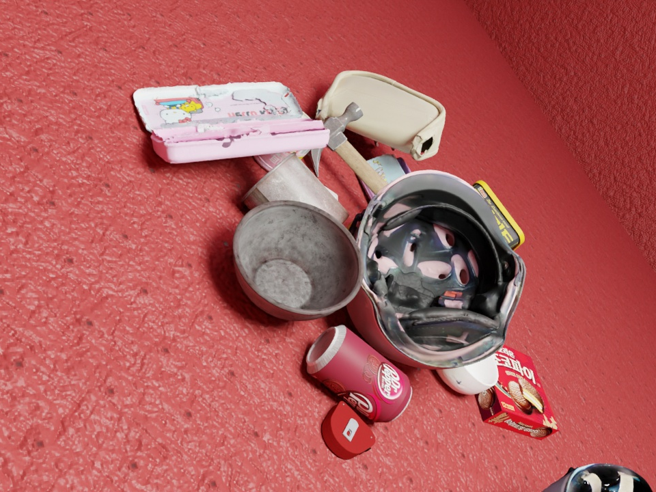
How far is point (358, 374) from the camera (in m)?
0.659
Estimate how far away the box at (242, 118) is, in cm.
75.6
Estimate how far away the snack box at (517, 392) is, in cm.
96.9
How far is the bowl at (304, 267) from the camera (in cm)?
69.0
